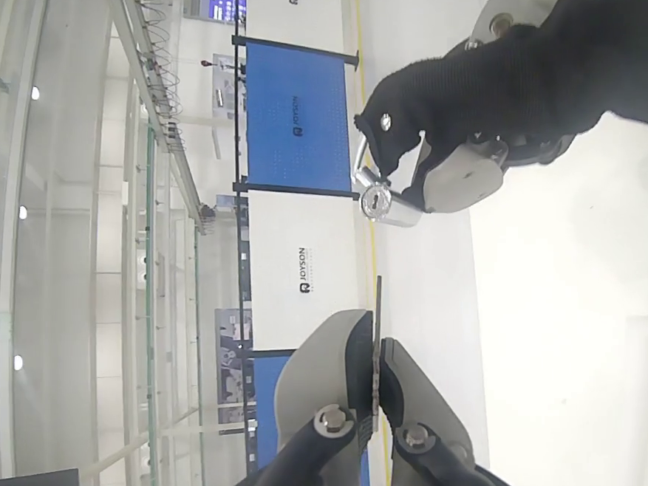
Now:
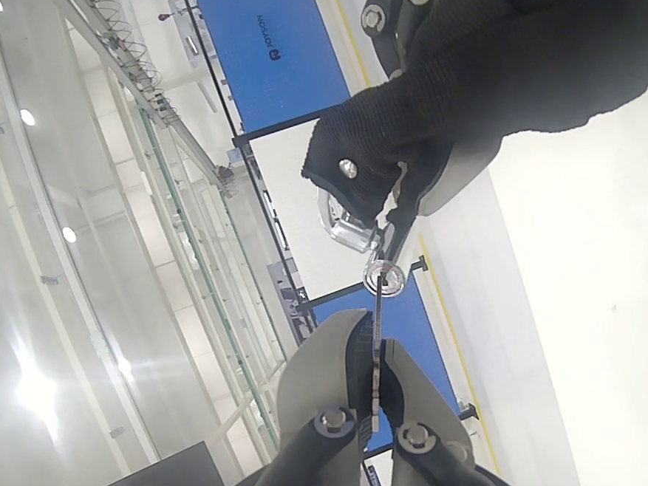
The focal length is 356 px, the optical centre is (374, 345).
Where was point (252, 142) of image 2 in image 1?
[250, 192]
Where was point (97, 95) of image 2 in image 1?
[111, 100]
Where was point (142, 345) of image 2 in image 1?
[44, 346]
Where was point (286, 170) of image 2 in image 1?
[271, 230]
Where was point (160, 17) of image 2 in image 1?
[203, 62]
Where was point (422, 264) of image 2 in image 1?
hidden
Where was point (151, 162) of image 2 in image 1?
[139, 176]
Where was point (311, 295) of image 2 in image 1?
[254, 347]
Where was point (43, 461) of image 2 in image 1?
out of view
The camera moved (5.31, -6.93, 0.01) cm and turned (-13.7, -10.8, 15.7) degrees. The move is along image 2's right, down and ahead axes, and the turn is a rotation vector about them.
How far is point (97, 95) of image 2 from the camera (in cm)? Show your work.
Same point in image 1: (111, 100)
Lens distortion: too large to triangulate
Depth by eye ≈ 439.2 cm
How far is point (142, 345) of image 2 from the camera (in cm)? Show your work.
Same point in image 1: (44, 346)
Lens distortion: too large to triangulate
Depth by eye ≈ 457.5 cm
